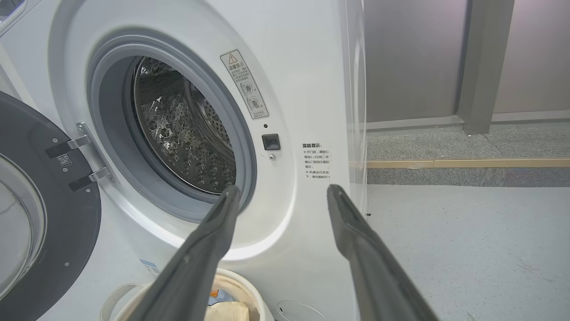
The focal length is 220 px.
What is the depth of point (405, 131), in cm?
110.2
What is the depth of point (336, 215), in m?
0.091
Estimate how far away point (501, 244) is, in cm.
60.4
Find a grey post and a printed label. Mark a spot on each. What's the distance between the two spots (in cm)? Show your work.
Grey post: at (491, 11), depth ≈ 76.0 cm
Printed label: at (232, 59), depth ≈ 25.5 cm
Difference across the image ≈ 93.6 cm
Depth difference = 76.0 - 25.5 = 50.5 cm
Straight-line distance = sqrt(difference across the image^2 + depth difference^2) = sqrt(93.6^2 + 50.5^2) = 106.4 cm
